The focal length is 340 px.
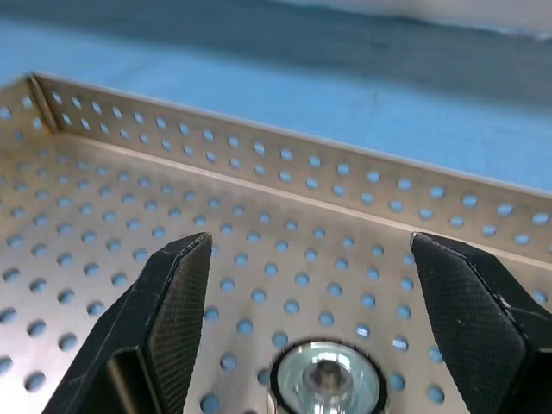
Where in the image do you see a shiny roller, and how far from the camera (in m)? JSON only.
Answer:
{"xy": [329, 379], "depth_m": 0.099}

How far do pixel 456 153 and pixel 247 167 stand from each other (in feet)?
0.435

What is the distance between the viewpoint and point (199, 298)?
86 mm

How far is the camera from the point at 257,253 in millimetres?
162

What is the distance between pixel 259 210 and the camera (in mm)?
180

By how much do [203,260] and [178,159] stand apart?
128mm

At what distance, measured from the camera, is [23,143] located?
0.210 metres

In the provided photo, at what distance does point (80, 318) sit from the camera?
0.445 ft

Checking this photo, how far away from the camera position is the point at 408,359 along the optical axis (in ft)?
0.417

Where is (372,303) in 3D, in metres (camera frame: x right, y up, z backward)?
(0.043, -0.040, -0.144)

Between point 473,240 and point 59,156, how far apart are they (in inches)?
9.59

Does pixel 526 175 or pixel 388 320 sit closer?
pixel 388 320

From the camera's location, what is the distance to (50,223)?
0.172 meters

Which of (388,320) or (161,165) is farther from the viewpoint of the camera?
(161,165)

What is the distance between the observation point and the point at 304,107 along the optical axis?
246 mm

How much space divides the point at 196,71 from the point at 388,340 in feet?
0.817

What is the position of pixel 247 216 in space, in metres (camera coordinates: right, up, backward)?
(-0.012, -0.004, -0.178)

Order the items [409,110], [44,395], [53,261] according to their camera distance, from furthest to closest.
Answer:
[409,110], [53,261], [44,395]
